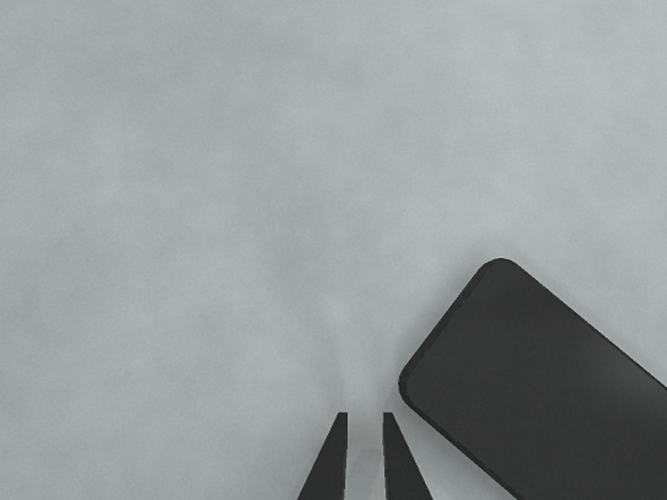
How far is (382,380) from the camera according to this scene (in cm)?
15.7

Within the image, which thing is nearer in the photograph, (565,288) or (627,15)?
(565,288)

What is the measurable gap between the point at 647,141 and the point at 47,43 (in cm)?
27.9

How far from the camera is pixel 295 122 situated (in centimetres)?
18.0

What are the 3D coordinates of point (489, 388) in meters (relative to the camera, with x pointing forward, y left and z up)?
(0.150, -0.061, -0.054)

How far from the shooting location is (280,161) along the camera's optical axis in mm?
176

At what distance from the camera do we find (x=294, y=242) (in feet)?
0.552

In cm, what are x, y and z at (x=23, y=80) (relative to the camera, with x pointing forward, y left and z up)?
(18.0, 12.8, 7.0)

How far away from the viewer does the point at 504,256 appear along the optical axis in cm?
17.0

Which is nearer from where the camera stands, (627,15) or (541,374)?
(541,374)

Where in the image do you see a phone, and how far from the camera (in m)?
(581, 425), 0.148 m

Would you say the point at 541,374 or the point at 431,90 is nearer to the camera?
the point at 541,374

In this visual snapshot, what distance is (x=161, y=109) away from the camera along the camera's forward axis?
0.588 feet

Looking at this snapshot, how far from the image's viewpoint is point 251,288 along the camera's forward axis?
6.45 inches

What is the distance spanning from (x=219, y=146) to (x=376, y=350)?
109 millimetres

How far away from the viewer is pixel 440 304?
0.165 metres

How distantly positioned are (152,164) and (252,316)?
76 millimetres

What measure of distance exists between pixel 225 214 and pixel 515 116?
141 millimetres
